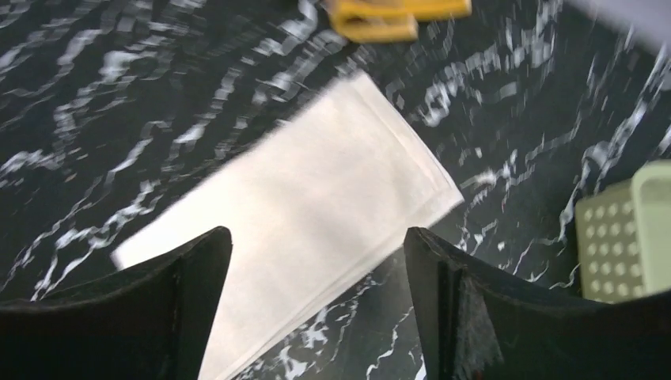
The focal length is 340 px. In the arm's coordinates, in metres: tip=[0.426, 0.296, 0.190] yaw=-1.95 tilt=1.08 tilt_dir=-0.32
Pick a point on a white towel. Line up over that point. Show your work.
White towel: at (317, 198)
Spot straight below the gripper: (342, 249)
Offset right in the image ≈ -0.023 m
Offset up in the image ≈ 0.048 m
Image right, in the arm's axes = (cos(yaw), sin(yaw)) = (cos(-1.95), sin(-1.95)) = (-0.370, -0.929)
Image up, in the arm's axes = (-sin(yaw), cos(yaw)) = (0.929, -0.370)
Move = offset right × image right + offset up × image up = -0.023 × (-0.370, -0.929) + 0.048 × (0.929, -0.370) = (0.053, 0.004) m
New position = tip + move = (0.426, 0.296) + (0.053, 0.004) = (0.479, 0.300) m
Length of the move = √(0.053² + 0.004²) = 0.053 m
Lined up already (within 0.02 m)? 0.053 ≥ 0.02, so no
